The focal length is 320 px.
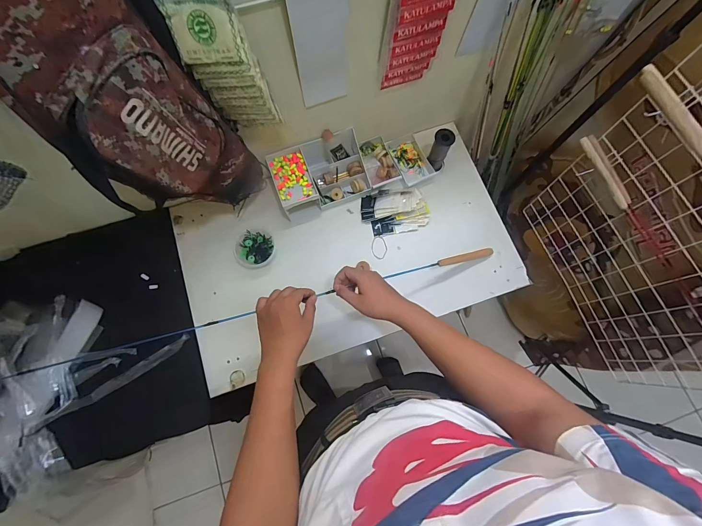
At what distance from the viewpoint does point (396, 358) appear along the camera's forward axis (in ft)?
4.535

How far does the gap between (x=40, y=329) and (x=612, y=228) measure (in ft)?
4.585

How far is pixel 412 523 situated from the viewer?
227 millimetres

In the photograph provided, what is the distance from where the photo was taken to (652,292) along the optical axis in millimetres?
745

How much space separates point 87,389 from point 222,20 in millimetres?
780

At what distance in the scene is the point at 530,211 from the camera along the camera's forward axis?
1.057 m

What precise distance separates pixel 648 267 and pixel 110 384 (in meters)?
1.275

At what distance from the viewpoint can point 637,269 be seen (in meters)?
0.771

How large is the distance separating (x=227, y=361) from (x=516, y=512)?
66.4 cm

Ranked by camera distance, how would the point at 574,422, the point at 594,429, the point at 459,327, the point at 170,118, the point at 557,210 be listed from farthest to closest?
1. the point at 459,327
2. the point at 557,210
3. the point at 170,118
4. the point at 574,422
5. the point at 594,429

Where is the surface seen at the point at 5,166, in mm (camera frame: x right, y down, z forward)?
(-357, -100, 327)

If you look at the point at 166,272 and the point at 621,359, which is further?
the point at 621,359

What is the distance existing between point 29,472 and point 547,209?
4.727ft

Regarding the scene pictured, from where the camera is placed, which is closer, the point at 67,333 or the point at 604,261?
the point at 67,333

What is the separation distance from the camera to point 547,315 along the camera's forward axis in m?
1.190

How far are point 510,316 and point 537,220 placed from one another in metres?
0.518

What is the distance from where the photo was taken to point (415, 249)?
810 millimetres

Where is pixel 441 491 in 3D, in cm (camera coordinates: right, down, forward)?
(7.1, 18.0, 24.9)

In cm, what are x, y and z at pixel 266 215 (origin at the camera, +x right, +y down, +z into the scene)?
(-22.3, -12.6, 83.2)

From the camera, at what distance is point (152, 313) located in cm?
76.7

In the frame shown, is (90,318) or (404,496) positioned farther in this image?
(90,318)

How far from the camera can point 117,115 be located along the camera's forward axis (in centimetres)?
38.6

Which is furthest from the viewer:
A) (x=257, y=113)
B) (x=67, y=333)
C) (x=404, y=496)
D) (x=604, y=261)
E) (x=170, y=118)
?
(x=604, y=261)
